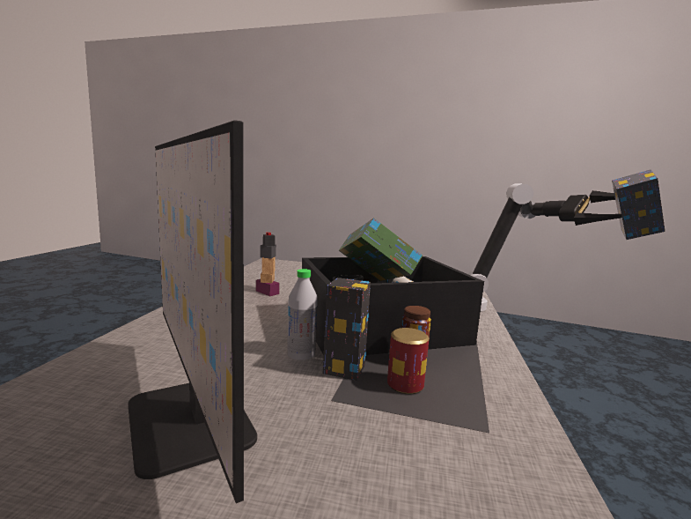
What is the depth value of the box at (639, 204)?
Roughly 1136 millimeters.

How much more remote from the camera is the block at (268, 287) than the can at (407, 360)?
Roughly 572 millimeters.

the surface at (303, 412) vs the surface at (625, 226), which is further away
The surface at (625, 226).

